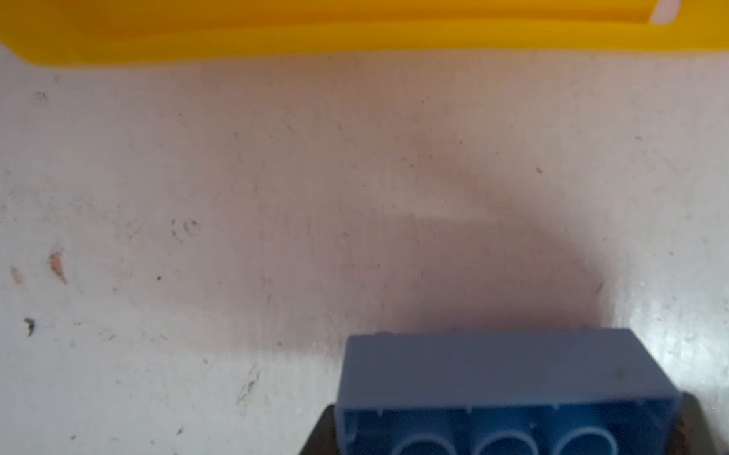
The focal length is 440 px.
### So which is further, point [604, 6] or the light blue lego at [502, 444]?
the light blue lego at [502, 444]

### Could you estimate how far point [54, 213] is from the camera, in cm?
12.7 cm

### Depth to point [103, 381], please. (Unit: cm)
14.0 cm

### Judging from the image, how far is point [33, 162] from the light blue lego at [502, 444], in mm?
128 mm

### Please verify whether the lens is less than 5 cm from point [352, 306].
nope

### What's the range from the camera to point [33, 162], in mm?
124 mm

